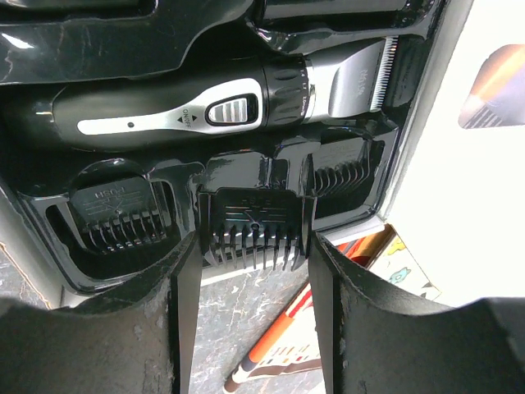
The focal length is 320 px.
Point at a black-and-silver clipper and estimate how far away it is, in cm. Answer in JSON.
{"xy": [241, 94], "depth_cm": 13.5}
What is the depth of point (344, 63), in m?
0.149
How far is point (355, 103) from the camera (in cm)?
17.1
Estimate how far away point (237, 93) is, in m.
0.135
